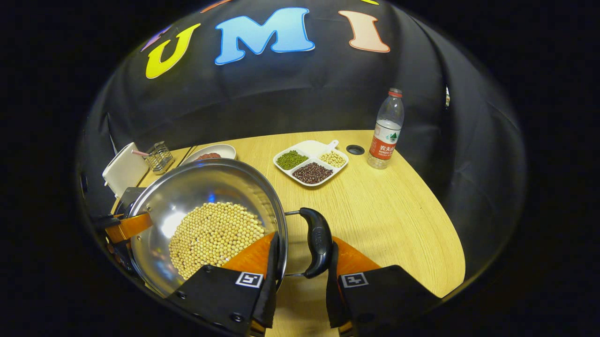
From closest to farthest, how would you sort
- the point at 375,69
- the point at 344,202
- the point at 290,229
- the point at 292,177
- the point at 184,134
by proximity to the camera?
the point at 290,229, the point at 344,202, the point at 292,177, the point at 375,69, the point at 184,134

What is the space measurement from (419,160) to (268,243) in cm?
89.2

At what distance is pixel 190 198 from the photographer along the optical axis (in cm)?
21.1

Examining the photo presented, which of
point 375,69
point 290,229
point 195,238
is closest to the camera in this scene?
point 195,238

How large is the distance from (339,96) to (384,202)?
0.447 metres

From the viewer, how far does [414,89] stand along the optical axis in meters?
0.410

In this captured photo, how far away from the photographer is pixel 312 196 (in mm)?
310

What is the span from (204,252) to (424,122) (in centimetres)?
90.4

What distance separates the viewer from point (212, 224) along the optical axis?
18.4 cm

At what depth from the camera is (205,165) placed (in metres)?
0.206

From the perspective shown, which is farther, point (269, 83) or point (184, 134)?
point (184, 134)

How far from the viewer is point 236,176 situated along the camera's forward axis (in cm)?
19.7

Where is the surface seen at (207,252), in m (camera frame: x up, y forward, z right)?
(-0.124, 0.148, -0.127)

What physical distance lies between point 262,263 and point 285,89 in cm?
55.7

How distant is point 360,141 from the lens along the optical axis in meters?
0.490

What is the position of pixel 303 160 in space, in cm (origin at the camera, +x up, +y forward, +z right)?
(3.4, 39.0, 0.7)

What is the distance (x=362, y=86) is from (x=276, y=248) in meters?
0.612

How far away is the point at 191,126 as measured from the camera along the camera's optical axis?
513 mm

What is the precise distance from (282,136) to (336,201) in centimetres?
36.5

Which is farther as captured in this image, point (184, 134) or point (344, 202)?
point (184, 134)

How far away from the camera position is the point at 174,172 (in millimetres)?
196

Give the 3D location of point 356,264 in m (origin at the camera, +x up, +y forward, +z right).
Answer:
(-0.069, 0.077, 0.036)

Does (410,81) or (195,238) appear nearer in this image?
(195,238)
